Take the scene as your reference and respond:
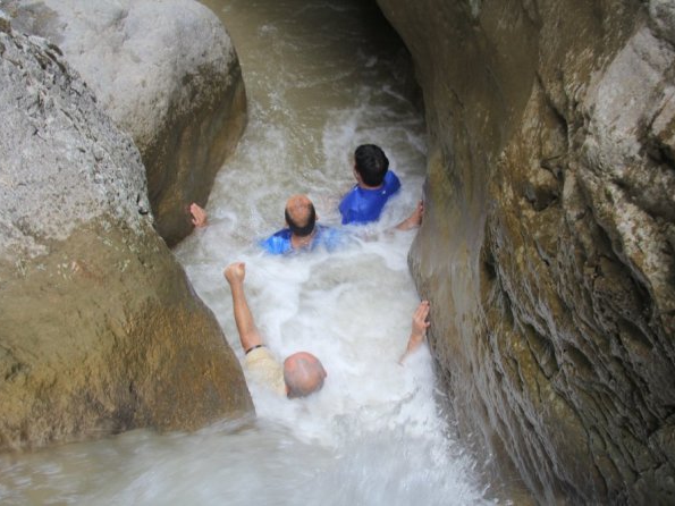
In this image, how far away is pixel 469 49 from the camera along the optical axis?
371 cm

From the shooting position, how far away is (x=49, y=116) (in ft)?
9.65

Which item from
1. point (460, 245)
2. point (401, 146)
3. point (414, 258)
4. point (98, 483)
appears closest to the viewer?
point (98, 483)

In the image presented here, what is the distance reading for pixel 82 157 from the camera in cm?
298

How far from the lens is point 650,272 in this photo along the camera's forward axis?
1.95m

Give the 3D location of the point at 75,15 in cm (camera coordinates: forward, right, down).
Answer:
(434, -170, -154)

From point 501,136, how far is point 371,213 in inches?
76.7

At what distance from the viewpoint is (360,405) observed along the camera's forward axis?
3965 millimetres

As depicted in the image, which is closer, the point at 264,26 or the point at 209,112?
the point at 209,112

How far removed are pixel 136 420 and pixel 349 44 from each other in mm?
4481

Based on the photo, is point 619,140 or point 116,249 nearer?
point 619,140

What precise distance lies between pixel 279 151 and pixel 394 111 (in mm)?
1210

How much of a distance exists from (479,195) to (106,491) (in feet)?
7.26

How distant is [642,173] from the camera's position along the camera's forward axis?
78.0 inches

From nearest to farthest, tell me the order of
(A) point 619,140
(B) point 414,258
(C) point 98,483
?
(A) point 619,140 → (C) point 98,483 → (B) point 414,258

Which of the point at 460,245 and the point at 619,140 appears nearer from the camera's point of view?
the point at 619,140

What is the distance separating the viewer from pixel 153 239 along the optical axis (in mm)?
3206

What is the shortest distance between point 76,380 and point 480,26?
2.60m

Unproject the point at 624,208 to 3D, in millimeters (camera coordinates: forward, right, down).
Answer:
(2027, 870, -136)

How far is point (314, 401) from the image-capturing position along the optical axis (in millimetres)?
3967

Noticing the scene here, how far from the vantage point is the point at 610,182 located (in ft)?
6.82

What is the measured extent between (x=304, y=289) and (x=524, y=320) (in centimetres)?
209

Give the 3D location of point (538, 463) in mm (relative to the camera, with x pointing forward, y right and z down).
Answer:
(2896, 869, 911)
